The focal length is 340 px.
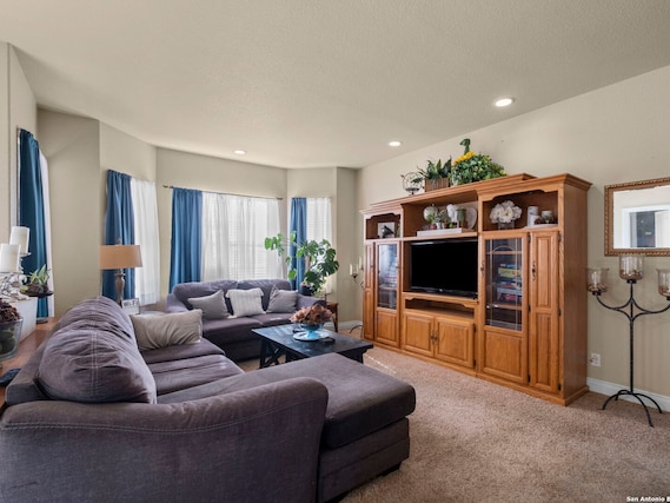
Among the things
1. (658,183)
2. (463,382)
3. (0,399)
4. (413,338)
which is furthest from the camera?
(413,338)

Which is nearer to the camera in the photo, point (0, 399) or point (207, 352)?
point (0, 399)

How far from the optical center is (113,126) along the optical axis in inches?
155

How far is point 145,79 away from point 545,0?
289 cm

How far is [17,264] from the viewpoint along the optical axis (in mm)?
2070

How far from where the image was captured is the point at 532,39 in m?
2.16

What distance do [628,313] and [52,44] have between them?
4.76m

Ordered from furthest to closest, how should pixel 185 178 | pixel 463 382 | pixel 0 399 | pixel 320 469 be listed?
pixel 185 178 → pixel 463 382 → pixel 320 469 → pixel 0 399

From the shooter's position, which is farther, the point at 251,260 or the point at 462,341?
the point at 251,260

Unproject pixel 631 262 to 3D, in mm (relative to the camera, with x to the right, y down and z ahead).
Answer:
(2294, 82, 2493)

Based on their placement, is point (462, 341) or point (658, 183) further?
point (462, 341)

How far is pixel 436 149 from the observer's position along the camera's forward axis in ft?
14.2

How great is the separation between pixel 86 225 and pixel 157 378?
2.42 m

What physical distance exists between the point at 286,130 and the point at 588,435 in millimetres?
3861

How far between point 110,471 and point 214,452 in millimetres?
308

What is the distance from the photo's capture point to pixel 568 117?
304cm

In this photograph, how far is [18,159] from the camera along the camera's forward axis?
2.68 meters

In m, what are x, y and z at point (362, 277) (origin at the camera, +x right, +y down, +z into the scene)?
(0.46, 0.43, 5.53)

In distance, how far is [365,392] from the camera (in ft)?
5.98

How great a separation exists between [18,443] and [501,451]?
7.66ft

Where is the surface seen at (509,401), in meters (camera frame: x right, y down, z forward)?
(1.47, 1.26, 2.76)

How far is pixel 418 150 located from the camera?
180 inches

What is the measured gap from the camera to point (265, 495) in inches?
52.0
